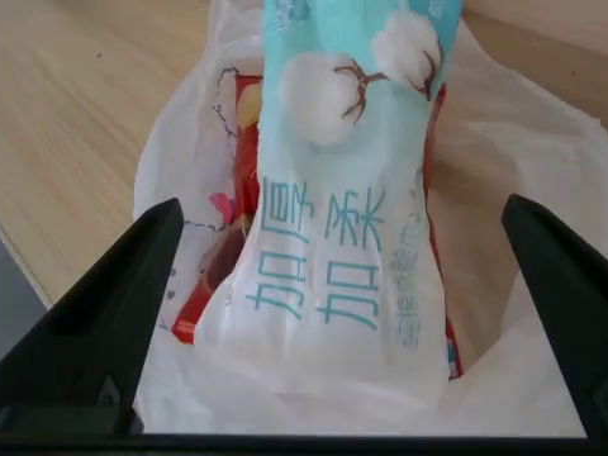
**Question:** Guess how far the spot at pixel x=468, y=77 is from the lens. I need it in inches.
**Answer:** Approximately 9.9 in

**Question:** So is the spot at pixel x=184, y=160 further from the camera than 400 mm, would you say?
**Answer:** No

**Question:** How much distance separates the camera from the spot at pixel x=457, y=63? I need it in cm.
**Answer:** Approximately 25.2 cm

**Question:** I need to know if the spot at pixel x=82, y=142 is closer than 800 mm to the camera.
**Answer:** Yes

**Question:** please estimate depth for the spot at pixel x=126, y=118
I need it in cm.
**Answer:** Approximately 41.0 cm

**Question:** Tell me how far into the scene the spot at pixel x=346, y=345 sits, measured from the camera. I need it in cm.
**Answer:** Approximately 13.1 cm

